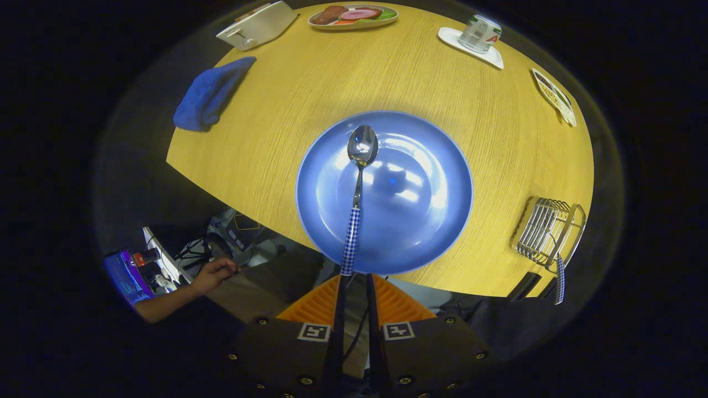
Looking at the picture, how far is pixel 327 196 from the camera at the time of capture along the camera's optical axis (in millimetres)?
218

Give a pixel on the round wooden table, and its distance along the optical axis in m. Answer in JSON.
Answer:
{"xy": [310, 94], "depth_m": 0.211}

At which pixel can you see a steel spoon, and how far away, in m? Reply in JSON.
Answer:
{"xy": [359, 182], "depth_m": 0.202}

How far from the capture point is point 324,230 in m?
0.22

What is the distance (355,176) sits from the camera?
212mm

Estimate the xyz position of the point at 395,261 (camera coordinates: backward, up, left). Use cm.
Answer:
(-20.8, -7.7, -4.5)

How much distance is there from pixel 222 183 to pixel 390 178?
0.28 meters

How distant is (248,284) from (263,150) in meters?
0.26

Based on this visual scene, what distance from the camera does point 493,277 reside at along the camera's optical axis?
0.21m

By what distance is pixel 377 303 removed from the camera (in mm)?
98

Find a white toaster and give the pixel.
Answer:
(257, 25)

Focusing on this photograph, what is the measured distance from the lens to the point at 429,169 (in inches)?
7.88

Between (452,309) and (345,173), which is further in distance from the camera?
(452,309)

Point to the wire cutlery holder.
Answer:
(545, 226)

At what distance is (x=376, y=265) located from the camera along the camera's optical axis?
0.678 ft

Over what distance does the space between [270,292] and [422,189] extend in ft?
0.96

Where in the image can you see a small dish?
(554, 97)

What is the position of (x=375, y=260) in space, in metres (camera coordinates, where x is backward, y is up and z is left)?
(-0.212, -0.076, -0.021)

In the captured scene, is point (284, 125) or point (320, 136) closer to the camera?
point (320, 136)

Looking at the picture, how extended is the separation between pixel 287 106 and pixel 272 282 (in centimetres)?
34.4

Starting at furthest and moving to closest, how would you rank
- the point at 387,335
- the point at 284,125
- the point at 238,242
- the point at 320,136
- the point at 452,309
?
the point at 452,309, the point at 238,242, the point at 284,125, the point at 320,136, the point at 387,335

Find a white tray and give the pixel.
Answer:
(452,38)

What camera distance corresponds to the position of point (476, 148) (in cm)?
19.3
